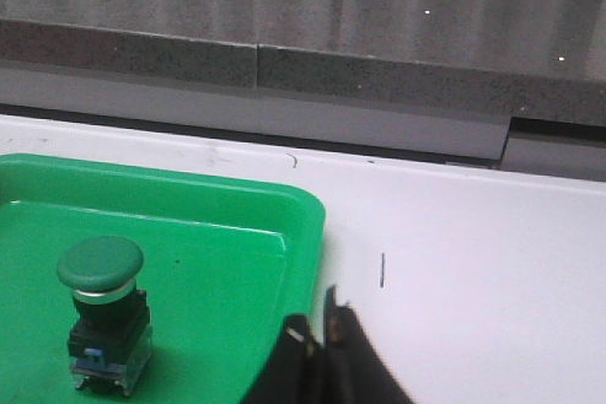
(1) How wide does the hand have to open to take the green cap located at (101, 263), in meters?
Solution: It's about 0.037 meters across.
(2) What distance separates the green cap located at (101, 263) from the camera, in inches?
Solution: About 11.1 inches from the camera.
